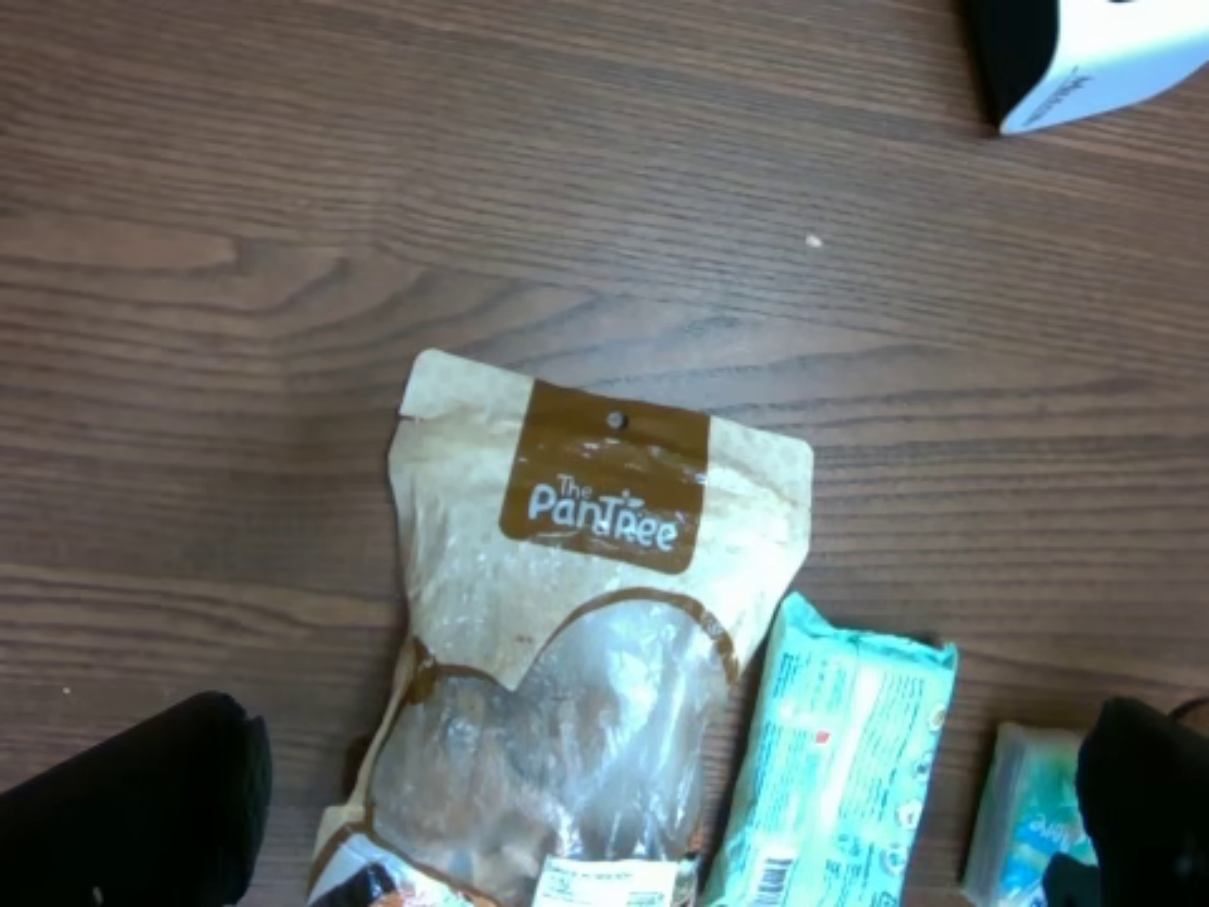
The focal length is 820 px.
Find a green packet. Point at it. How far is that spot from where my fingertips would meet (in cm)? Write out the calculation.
Where the fingertips would meet: at (640, 744), depth ≈ 9.5 cm
Green packet: at (855, 701), depth ≈ 30.4 cm
Forward = object depth − fingertip depth = 30.4 − 9.5 = 20.9 cm
Right of the fingertips ≈ 7.8 cm
Down from the fingertips ≈ 5.8 cm
Straight-line distance = √(forward² + right² + down²) = √(20.9² + 7.8² + 5.8²) = 23.0 cm
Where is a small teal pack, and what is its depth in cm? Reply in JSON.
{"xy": [1028, 822], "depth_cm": 32.2}
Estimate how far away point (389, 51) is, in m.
0.300
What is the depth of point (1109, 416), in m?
0.352
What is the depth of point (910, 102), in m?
0.336
